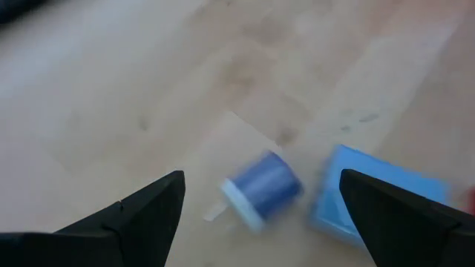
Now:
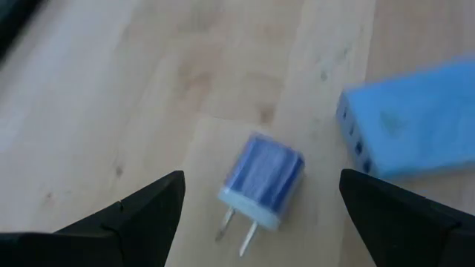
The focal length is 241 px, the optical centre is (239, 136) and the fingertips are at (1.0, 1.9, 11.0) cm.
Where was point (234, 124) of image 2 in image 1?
[255, 133]
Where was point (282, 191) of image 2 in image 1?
[273, 207]
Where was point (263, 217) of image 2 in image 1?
[252, 218]
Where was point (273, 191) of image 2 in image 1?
[266, 204]
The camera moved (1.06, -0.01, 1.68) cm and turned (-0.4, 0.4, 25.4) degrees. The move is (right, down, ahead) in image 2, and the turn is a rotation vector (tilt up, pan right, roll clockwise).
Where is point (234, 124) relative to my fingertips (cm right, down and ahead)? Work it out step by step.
Match in image 1: (255, 133)
Lens distortion: small
Without the rotation = (255, 133) rotated by (0.4, -0.4, -25.4) degrees = (250, 125)
Parallax in x = 250 − 234 = 16 px
Pixels from centre = 250 − 239 = 11 px
Depth = (focal length × move right − pixels from centre × move ahead) ÷ parallax = (241 × 1.06 − 11 × 1.68) ÷ 16 = (255.46 − 18.48) ÷ 16 = 236.98 ÷ 16 = 14.8 cm
Right of the camera = (x − centre x) × depth ÷ focal length = (234 − 239) × 14.8 ÷ 241 = -0.3 cm
Down from the camera = (y − centre y) × depth ÷ focal length = (124 − 136) × 14.8 ÷ 241 = -0.7 cm
Offset = (right, down, depth) − fingertips = (-0.3, -0.7, 14.8) − (1.0, 1.9, 11.0) = (-1.3, -2.6, 3.8) cm
Between the fingers? no
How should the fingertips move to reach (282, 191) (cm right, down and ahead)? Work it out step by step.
Match in image 1: (273, 207)
Lens distortion: small
Without the rotation = (273, 207) rotated by (0.4, -0.4, -25.4) degrees = (298, 184)
Parallax in x = 298 − 282 = 16 px
Pixels from centre = 298 − 239 = 59 px
Depth = (focal length × move right − pixels from centre × move ahead) ÷ parallax = (241 × 1.06 − 59 × 1.68) ÷ 16 = (255.46 − 99.12) ÷ 16 = 156.34 ÷ 16 = 9.8 cm
Right of the camera = (x − centre x) × depth ÷ focal length = (282 − 239) × 9.8 ÷ 241 = 1.7 cm
Down from the camera = (y − centre y) × depth ÷ focal length = (191 − 136) × 9.8 ÷ 241 = 2.2 cm
Offset = (right, down, depth) − fingertips = (1.7, 2.2, 9.8) − (1.0, 1.9, 11.0) = (0.7, 0.3, -1.2) cm
Between the fingers? yes
